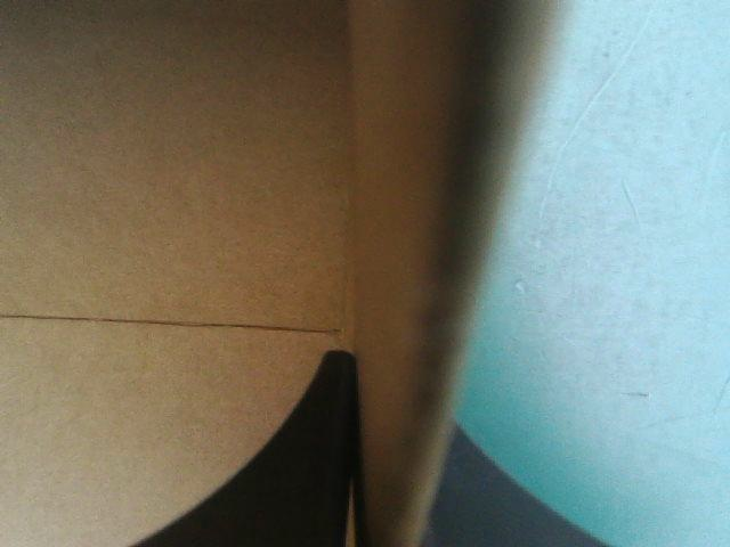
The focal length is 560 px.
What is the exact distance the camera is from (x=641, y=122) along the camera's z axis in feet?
0.62

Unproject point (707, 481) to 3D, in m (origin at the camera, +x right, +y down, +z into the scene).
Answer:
(0.098, 0.067, 0.162)

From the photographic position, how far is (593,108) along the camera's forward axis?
0.633 ft

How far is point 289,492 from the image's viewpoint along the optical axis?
70 millimetres

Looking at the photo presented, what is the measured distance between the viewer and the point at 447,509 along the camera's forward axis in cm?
6.7

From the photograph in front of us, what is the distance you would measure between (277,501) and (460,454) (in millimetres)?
28

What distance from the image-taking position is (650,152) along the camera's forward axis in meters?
0.19

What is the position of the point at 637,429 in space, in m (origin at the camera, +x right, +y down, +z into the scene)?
(0.082, 0.054, 0.170)

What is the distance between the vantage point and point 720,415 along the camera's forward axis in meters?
0.17

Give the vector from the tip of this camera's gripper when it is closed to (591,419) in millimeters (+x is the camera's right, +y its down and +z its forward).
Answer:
(68, 21, 51)

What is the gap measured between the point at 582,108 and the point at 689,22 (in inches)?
1.89

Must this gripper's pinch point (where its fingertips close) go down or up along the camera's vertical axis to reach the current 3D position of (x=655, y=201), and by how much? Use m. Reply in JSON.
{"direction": "up", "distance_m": 0.047}

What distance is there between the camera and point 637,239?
7.18 inches

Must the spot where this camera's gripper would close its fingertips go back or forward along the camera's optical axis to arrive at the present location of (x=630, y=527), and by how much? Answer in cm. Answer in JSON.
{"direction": "forward", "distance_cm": 4.2}

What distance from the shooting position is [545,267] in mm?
188

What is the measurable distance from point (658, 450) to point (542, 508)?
4.79 inches

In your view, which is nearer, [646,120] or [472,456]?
[472,456]

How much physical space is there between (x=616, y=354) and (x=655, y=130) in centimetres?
7.6

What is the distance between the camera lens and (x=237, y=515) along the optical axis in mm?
65

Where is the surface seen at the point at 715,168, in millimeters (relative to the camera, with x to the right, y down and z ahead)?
(113, -25, 182)

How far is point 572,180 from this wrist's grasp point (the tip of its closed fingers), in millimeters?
107

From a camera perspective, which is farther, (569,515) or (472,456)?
(569,515)

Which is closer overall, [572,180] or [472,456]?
[472,456]

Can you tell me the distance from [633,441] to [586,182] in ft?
0.27

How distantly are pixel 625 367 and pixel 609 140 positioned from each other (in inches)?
2.94
